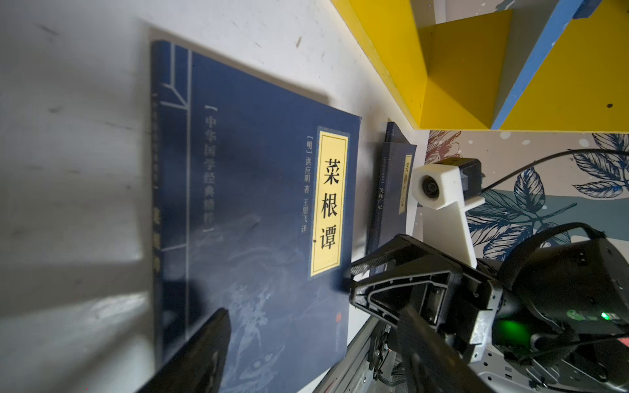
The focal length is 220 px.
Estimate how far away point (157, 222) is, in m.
0.081
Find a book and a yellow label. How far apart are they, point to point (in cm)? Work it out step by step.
Book: at (256, 150), depth ≈ 10.8 cm
Yellow label: at (333, 142), depth ≈ 15.3 cm
Offset across the image ≈ 4.3 cm
Depth offset = 15.3 - 10.8 = 4.5 cm
Distance = sqrt(offset across the image^2 + depth offset^2) = sqrt(4.3^2 + 4.5^2) = 6.2 cm
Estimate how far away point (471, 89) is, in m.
0.418
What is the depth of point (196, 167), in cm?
8.7
